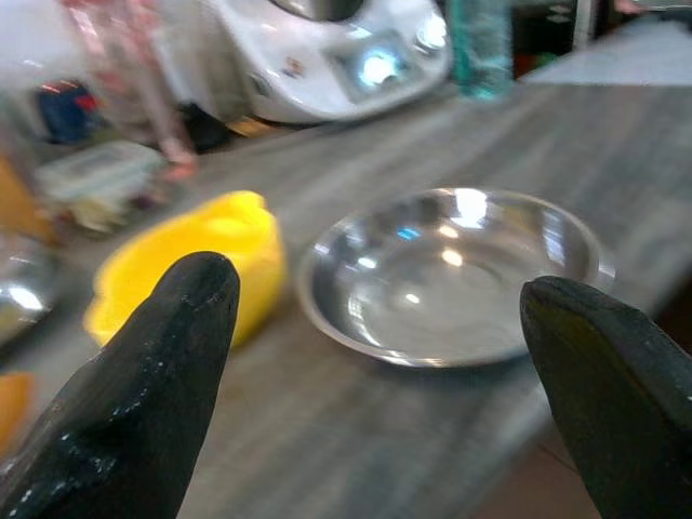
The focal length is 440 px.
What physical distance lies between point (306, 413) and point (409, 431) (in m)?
0.051

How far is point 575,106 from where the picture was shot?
18.56 inches

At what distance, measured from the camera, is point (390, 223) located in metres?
0.299

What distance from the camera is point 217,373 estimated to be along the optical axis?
8.9cm

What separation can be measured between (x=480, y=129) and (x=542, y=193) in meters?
0.168

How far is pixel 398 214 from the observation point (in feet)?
0.983

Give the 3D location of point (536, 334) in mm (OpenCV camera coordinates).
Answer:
(41, 17, 95)

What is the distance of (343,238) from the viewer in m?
0.289

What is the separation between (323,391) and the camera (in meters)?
0.221

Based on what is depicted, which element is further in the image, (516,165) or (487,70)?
(487,70)

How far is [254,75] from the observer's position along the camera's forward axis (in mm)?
576

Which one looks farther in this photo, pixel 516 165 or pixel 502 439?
pixel 516 165

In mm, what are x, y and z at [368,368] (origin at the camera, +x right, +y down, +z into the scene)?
(10, 58, 227)

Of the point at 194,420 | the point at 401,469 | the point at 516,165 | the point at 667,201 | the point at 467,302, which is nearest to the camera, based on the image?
the point at 194,420

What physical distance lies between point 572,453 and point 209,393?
2.75 inches

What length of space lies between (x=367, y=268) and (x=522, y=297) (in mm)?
184

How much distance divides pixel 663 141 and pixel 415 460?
348 millimetres

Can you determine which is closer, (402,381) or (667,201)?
(402,381)

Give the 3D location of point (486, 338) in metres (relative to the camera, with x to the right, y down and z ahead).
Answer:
(0.070, 0.042, 0.222)

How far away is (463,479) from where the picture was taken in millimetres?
172

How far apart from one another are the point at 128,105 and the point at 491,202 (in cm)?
45.9

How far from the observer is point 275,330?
0.266m

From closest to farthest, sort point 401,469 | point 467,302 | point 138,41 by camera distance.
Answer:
point 401,469, point 467,302, point 138,41
